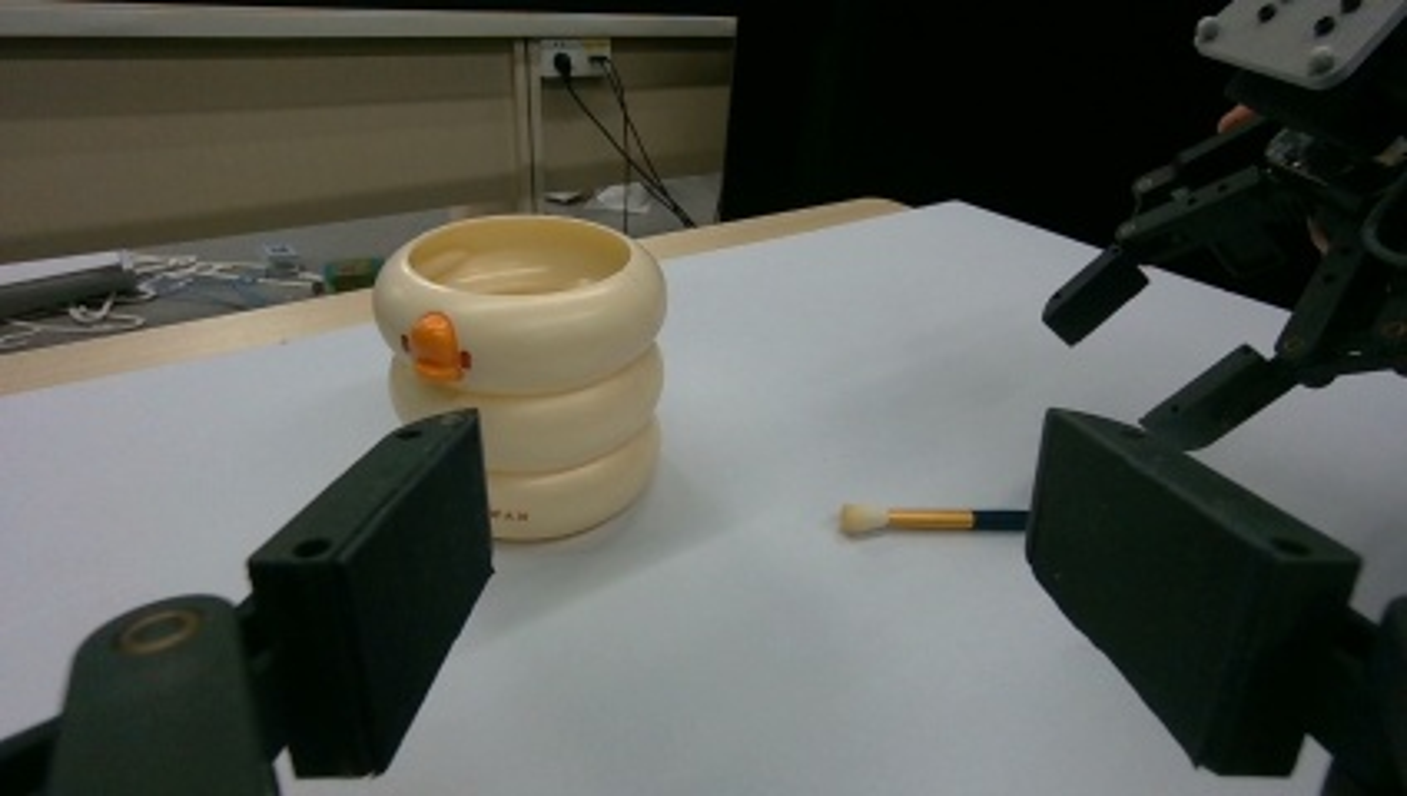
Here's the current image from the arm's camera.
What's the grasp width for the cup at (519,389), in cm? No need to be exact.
~9 cm.
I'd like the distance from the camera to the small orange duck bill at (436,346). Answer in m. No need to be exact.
~0.22 m.
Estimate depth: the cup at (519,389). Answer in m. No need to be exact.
~0.23 m.
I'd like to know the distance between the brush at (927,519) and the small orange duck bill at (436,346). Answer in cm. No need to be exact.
~19 cm.
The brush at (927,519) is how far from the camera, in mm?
~286 mm.
